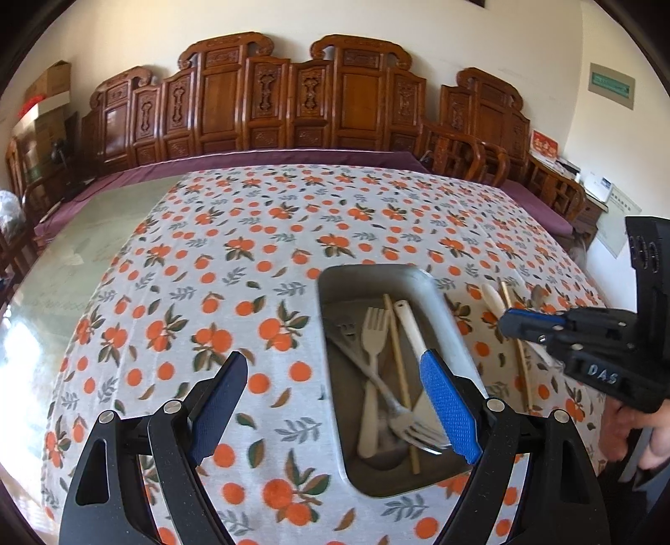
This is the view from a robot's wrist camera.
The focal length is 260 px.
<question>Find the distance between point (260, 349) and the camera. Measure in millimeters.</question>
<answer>Approx. 247 mm.</answer>
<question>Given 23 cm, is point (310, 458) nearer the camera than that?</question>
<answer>Yes.</answer>
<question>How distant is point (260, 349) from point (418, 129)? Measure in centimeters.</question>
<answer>Approx. 135.9 cm.</answer>
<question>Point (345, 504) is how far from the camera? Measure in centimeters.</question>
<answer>Approx. 14.7 cm.</answer>
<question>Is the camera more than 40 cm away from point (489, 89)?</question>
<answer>Yes.</answer>
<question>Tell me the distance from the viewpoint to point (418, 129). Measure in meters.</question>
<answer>Approx. 1.136 m.</answer>
